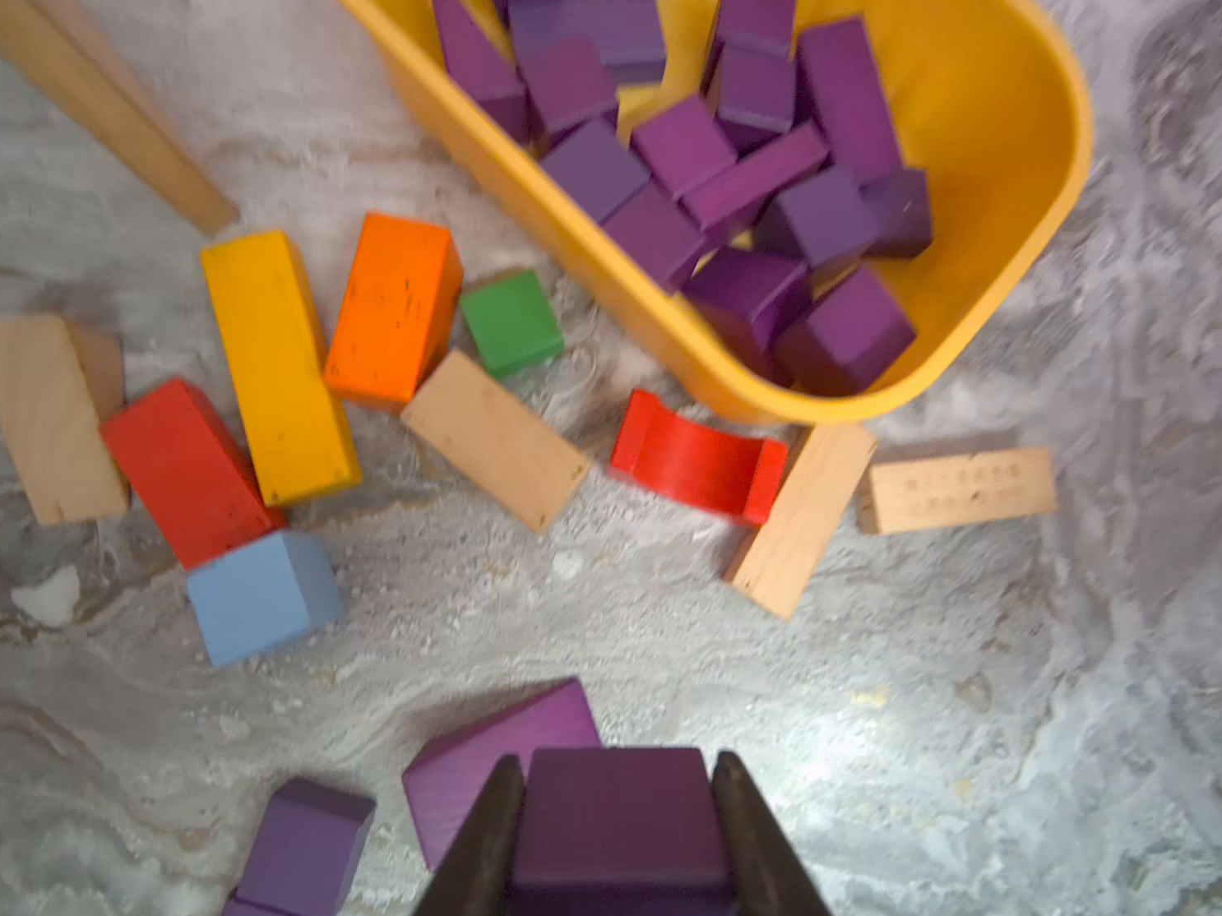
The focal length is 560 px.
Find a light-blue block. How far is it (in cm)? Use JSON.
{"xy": [267, 599], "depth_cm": 17.0}
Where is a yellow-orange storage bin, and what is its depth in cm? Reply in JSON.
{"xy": [985, 88], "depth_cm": 20.2}
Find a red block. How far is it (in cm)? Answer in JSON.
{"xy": [179, 458], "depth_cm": 18.6}
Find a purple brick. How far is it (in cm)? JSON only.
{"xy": [547, 722], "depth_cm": 18.9}
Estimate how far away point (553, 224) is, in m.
0.172
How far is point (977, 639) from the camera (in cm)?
22.0
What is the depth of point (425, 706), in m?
0.197
